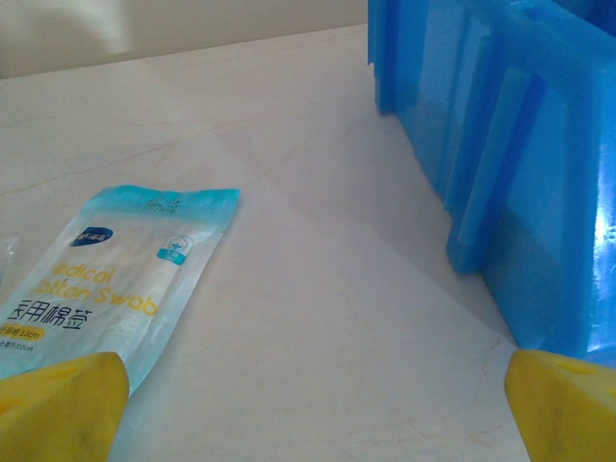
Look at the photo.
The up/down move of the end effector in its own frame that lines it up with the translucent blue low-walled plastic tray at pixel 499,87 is 62 mm up.
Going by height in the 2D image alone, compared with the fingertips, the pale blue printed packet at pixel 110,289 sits higher.
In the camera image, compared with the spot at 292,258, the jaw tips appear lower.
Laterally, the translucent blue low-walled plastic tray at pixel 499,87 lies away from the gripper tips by 54 mm to the right.
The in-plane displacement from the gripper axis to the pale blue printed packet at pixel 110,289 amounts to 95 mm to the left and 29 mm down.
